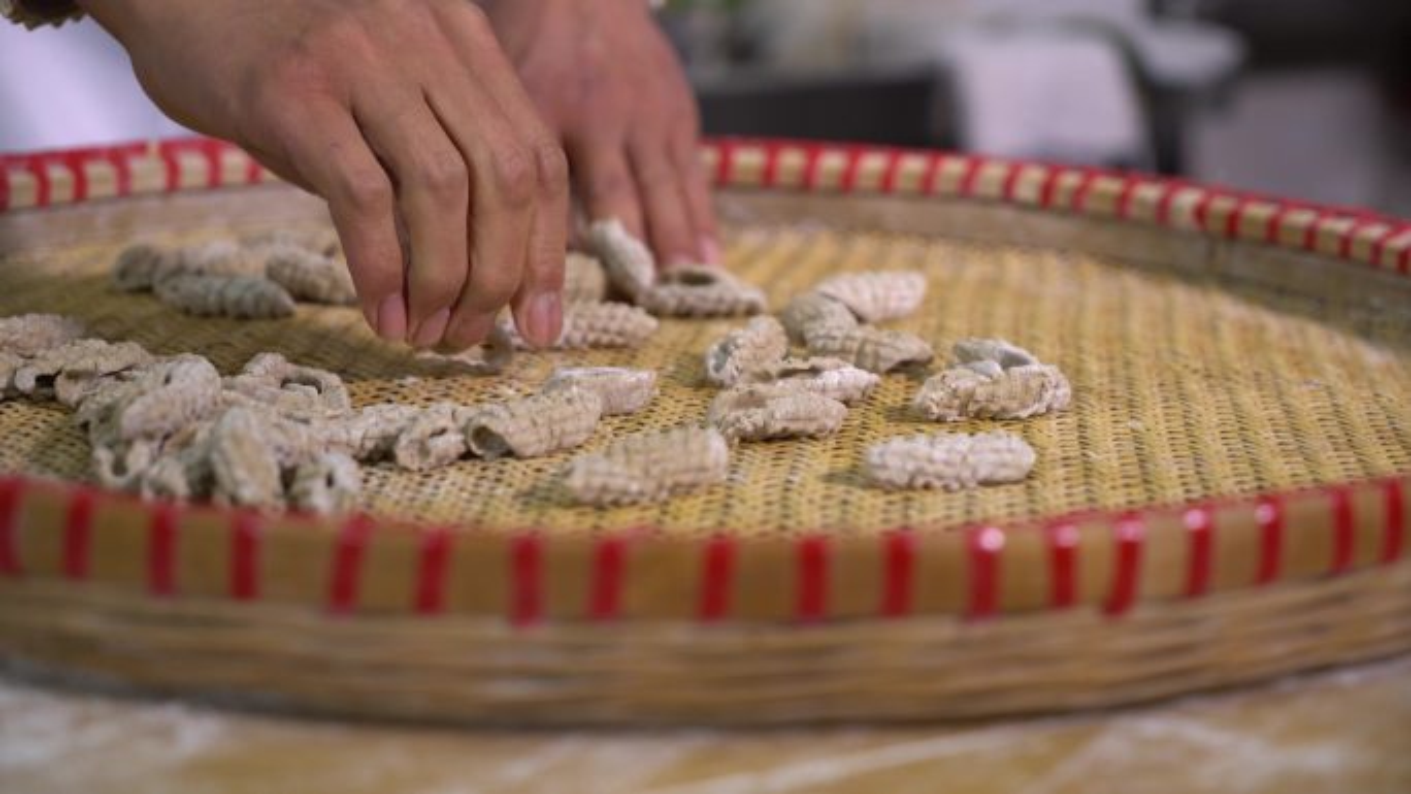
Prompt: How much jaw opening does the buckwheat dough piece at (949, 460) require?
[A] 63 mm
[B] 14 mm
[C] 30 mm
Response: [B]

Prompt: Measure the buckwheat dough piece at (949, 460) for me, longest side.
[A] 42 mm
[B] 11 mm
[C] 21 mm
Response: [A]

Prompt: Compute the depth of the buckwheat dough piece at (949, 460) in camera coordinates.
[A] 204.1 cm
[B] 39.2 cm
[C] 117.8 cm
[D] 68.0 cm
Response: [D]

